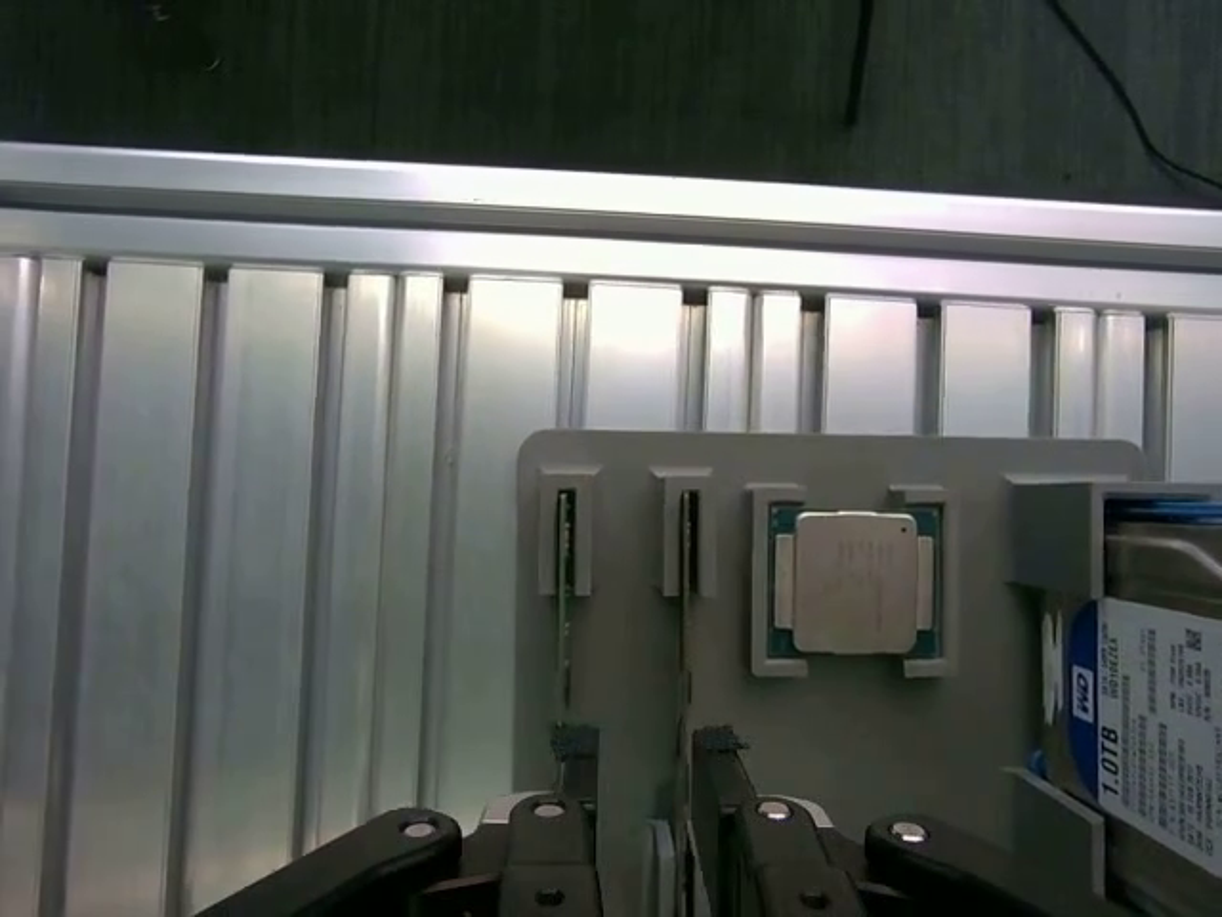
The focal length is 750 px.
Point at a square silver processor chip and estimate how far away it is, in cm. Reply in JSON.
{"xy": [856, 583], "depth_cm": 22.8}
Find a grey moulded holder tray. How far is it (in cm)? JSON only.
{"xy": [613, 476], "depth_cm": 24.2}
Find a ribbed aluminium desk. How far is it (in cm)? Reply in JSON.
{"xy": [249, 575], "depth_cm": 24.3}
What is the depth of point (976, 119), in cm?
115.3
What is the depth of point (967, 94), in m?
1.16
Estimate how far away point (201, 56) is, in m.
1.09
